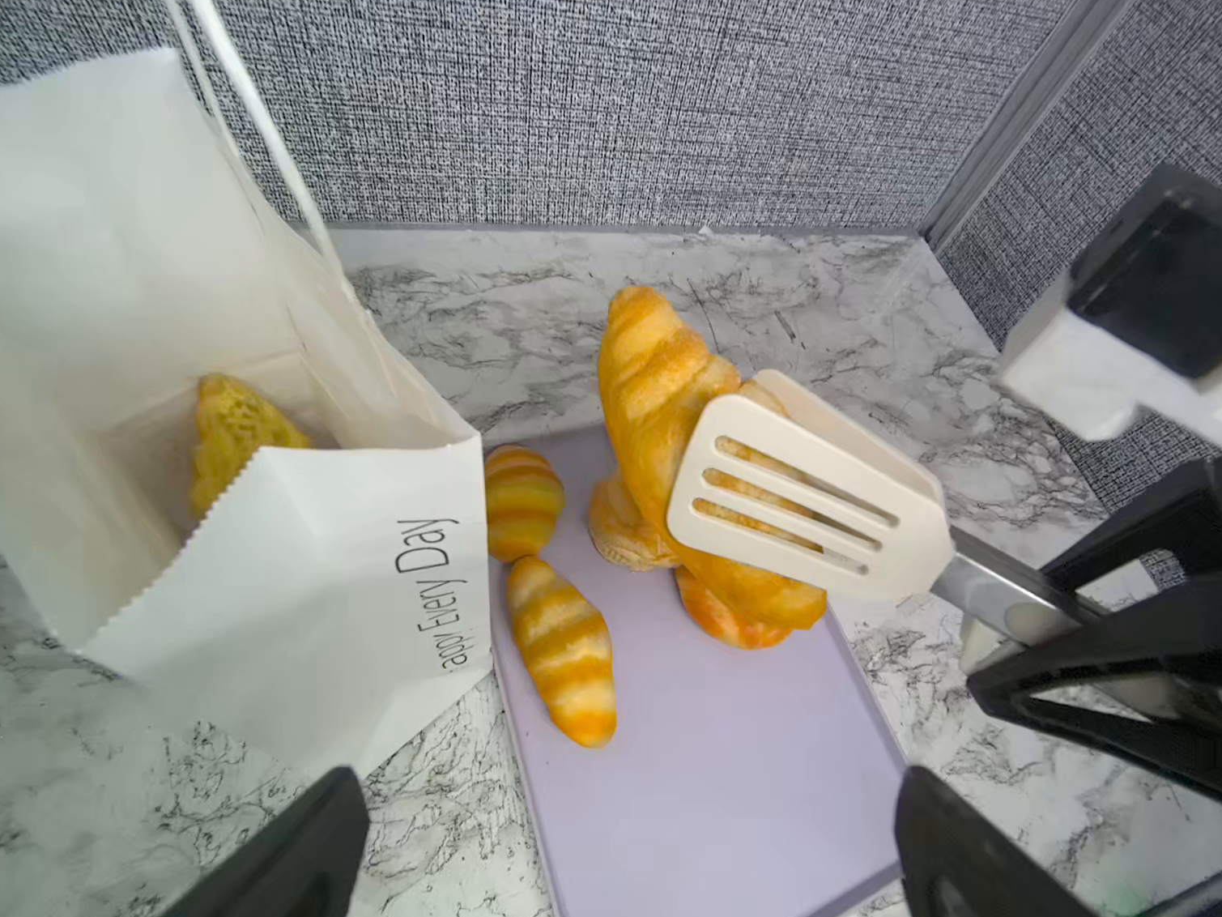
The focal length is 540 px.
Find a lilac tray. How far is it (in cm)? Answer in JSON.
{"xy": [717, 828], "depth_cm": 36.4}
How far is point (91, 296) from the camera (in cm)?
24.9
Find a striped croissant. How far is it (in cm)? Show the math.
Location: (555, 622)
Endpoints: (527, 667), (607, 631)
Size in pixels = √((607 − 527)² + (667 − 631)²) = 88 px
Real size ≈ 5.9 cm
Distance = focal length × real size / size in pixels = 540 × 5.9 / 88 = 36.2 cm
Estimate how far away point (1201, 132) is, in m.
0.54
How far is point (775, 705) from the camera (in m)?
0.41
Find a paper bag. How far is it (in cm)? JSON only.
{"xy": [75, 264], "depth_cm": 23.5}
